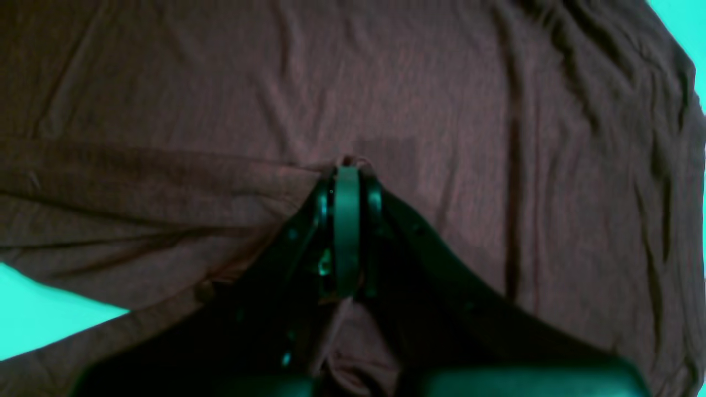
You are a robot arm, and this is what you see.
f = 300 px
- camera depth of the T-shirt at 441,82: 19.6cm
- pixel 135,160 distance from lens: 17.6cm
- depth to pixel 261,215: 16.1cm
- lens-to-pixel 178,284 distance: 15.6cm
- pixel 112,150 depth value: 17.6cm
